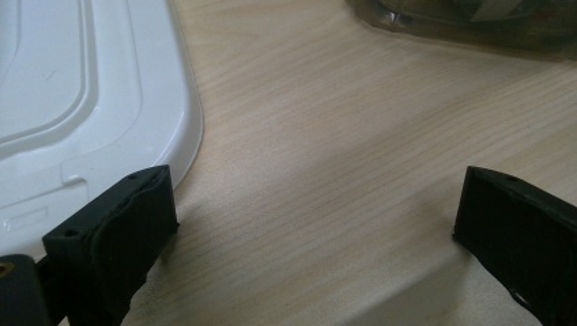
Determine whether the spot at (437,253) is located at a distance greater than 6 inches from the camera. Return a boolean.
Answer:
false
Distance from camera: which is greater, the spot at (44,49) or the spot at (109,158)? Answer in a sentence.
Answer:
Between the spot at (109,158) and the spot at (44,49), the one that lies farther from the camera is the spot at (44,49).
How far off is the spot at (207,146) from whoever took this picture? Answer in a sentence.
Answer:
From where the picture was taken, the spot at (207,146) is about 4.4 inches away.
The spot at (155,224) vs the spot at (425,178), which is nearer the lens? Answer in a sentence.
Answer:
Comparing the spot at (155,224) with the spot at (425,178), the nearer to the camera is the spot at (155,224).
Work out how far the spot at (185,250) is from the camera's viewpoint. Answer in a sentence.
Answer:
Relative to the camera, the spot at (185,250) sits at a depth of 3.7 inches.
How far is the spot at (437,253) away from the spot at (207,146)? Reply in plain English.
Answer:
Straight-line distance, the spot at (437,253) to the spot at (207,146): 3.4 inches.
